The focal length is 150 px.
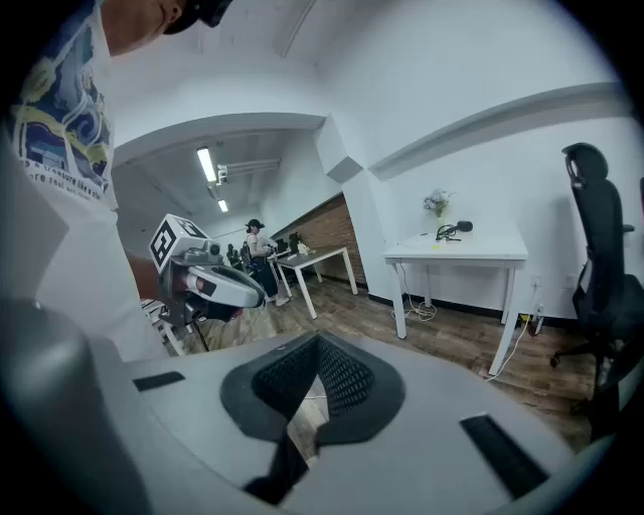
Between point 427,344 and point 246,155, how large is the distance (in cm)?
451.6

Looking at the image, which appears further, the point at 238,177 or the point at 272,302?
the point at 238,177

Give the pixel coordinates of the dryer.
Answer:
(463,226)

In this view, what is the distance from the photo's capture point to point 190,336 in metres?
2.376

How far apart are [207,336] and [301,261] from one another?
227.6 cm

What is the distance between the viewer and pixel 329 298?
2.415 metres

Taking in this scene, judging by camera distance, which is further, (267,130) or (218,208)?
(218,208)

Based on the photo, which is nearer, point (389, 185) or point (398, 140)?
point (398, 140)

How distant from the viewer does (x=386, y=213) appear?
57.65 inches

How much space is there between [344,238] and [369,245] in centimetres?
74.3

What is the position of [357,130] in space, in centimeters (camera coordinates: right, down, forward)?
(36.2, -127.0, 125.8)

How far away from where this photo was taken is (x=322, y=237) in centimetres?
297.1

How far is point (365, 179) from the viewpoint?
1404mm

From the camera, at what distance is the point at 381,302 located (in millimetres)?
1793

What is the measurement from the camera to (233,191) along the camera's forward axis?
457.0cm

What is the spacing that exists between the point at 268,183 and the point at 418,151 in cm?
433.4

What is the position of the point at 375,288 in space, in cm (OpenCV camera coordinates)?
(67.2, 40.6, 181.2)

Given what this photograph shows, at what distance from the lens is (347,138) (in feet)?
4.172
